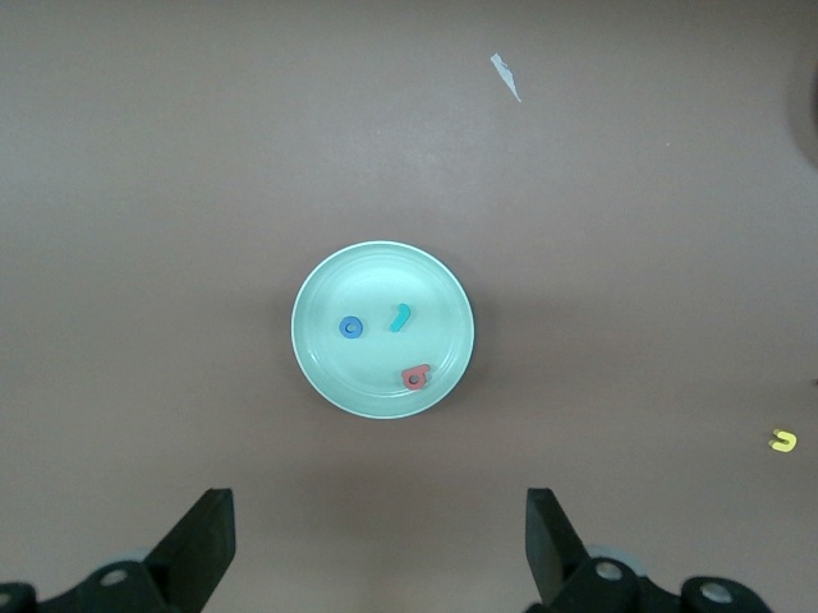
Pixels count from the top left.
The left/right displacement of the green plate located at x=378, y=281 relative to the tool tip is 0.03 m left.
The range from the camera to the green plate is 0.55 m.
